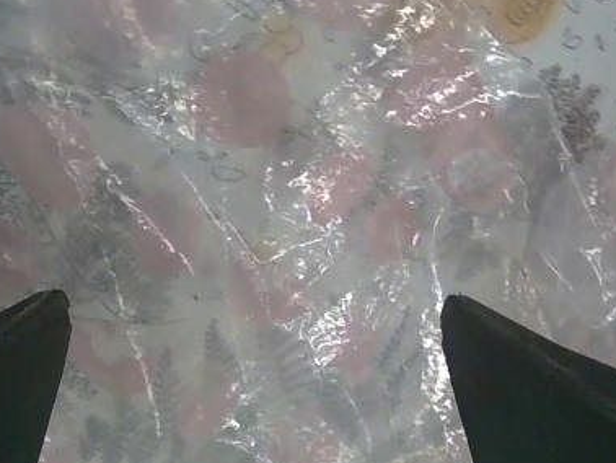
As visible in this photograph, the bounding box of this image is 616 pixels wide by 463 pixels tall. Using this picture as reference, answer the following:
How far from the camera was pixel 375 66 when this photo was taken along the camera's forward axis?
192mm

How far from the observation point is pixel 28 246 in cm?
16.1

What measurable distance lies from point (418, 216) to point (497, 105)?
0.05 m

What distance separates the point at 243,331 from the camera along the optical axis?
219 mm

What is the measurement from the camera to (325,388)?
26.0 cm

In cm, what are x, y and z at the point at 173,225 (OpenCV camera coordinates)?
(-3.9, -0.2, 18.2)

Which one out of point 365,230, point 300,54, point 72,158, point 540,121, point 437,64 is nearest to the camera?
point 72,158

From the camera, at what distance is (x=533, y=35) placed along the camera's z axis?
0.725 feet

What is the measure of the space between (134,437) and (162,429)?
1.0cm

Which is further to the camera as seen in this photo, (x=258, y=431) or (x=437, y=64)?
(x=258, y=431)

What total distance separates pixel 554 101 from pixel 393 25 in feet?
0.29

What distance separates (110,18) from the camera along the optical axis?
14.4 centimetres

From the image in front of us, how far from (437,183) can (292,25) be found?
0.09 m

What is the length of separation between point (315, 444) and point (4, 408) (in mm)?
187

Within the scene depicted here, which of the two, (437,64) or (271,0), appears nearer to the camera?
(271,0)

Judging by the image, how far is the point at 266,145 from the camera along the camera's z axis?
185 millimetres

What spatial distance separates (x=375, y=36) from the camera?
0.612 feet

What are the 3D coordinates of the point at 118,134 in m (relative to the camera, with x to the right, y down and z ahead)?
(-0.048, -0.025, 0.159)

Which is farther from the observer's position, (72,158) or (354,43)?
(354,43)

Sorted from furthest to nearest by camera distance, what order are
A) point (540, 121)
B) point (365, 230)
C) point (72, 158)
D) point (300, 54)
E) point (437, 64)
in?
1. point (540, 121)
2. point (365, 230)
3. point (437, 64)
4. point (300, 54)
5. point (72, 158)

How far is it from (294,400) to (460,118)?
0.12 metres

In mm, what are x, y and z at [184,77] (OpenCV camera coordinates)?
(-31, -39, 161)

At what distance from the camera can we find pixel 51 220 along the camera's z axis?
0.16 m
